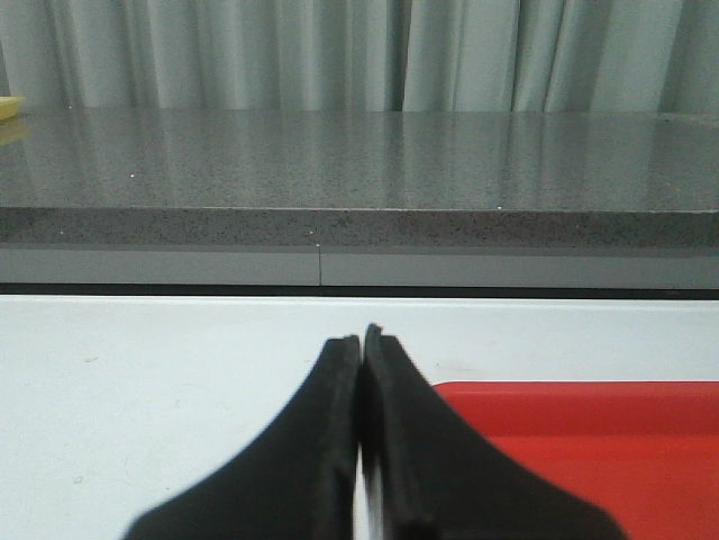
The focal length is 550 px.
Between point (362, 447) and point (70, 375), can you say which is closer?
point (362, 447)

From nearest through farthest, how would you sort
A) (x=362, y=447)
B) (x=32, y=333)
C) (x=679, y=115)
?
(x=362, y=447), (x=32, y=333), (x=679, y=115)

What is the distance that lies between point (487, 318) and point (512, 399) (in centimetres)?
16.2

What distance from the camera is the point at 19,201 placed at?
556mm

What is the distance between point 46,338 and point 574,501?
0.534 m

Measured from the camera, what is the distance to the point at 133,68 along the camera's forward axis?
113.1cm

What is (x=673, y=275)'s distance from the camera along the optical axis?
562 mm

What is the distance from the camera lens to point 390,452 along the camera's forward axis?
0.076 meters

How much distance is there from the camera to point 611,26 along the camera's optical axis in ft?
3.592

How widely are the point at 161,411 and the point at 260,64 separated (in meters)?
0.852

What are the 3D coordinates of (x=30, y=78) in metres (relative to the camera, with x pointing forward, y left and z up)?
(1.110, 0.659, 0.333)

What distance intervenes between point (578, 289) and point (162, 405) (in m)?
0.413

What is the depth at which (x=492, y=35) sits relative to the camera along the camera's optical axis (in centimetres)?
105.4

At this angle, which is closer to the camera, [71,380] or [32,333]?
[71,380]

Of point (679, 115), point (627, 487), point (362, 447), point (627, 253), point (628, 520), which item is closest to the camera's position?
point (362, 447)

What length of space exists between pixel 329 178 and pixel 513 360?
0.298 metres

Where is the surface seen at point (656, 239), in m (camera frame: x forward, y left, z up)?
(0.536, -0.286, 0.006)

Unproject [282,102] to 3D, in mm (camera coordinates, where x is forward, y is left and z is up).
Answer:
(1150, 162, 296)

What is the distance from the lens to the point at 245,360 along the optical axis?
0.467 meters

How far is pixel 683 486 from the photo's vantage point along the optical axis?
1.107ft

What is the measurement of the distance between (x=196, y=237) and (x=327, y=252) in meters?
0.131

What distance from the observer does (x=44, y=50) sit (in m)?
1.110
